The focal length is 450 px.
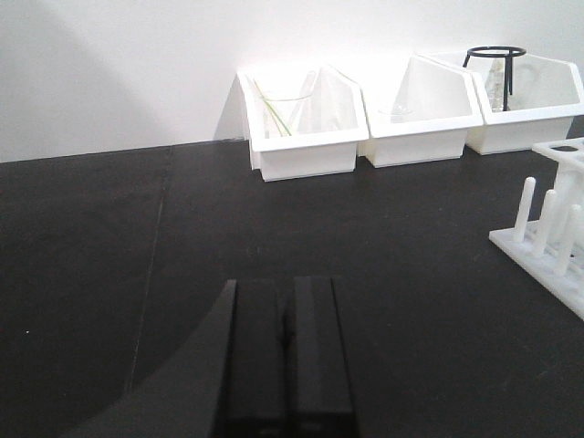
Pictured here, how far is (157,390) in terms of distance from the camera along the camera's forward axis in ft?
0.236

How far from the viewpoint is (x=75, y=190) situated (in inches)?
24.86

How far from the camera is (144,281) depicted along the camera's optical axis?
42.9cm

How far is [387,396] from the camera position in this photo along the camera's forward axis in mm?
73

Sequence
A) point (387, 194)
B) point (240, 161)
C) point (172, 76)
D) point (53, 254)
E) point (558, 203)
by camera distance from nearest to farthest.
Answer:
point (558, 203)
point (53, 254)
point (387, 194)
point (240, 161)
point (172, 76)

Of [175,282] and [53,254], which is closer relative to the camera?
[175,282]

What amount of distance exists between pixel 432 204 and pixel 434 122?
0.132 meters

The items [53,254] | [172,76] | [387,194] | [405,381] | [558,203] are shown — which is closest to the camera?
[405,381]

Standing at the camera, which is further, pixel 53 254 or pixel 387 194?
pixel 387 194

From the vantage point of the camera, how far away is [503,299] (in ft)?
1.227

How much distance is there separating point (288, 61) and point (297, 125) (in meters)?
0.108

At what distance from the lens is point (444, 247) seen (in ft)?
1.469

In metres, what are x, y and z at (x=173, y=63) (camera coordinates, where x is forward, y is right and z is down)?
(0.728, -0.177, -0.219)

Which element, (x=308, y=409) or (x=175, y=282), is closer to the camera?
(x=308, y=409)

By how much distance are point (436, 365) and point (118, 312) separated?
26.4cm

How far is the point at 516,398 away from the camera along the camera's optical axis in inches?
11.42

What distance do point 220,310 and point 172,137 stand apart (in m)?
0.717

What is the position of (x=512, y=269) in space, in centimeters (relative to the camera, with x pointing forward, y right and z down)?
(40.9, 20.9, 6.5)

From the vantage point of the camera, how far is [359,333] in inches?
3.59

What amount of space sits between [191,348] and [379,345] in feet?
0.908

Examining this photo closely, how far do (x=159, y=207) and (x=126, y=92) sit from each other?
271 millimetres

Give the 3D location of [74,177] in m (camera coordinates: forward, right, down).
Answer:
(0.673, -0.313, -0.031)

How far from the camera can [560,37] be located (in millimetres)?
817
